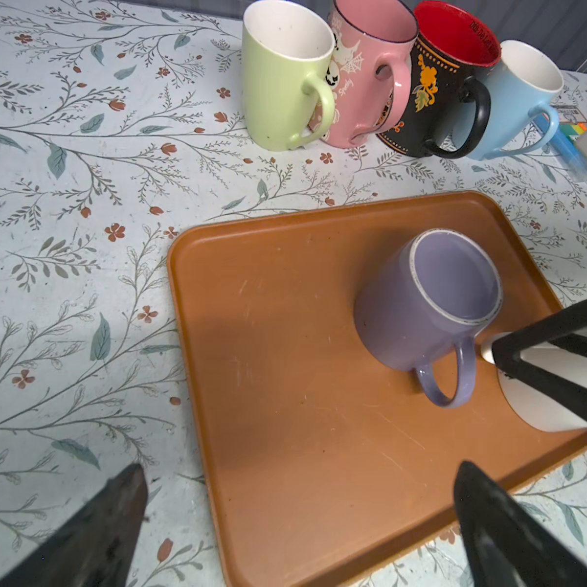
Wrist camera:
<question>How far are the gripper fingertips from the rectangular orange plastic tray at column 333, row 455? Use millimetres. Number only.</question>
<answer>167</answer>
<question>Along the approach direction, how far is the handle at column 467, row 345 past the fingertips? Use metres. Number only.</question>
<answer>0.129</answer>
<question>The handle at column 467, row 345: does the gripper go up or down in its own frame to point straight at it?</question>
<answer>down</answer>
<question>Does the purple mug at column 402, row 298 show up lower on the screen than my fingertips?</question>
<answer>no</answer>
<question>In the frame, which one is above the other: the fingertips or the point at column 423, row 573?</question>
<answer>the fingertips</answer>
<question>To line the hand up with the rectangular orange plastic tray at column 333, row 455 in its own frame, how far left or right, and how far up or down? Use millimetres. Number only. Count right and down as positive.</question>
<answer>28, 124</answer>
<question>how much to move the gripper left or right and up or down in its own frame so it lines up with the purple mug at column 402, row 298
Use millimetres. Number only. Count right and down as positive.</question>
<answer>76, 21</answer>
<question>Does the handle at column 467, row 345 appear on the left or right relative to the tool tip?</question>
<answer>right</answer>
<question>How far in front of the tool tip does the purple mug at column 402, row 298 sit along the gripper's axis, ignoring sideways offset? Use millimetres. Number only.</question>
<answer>148</answer>
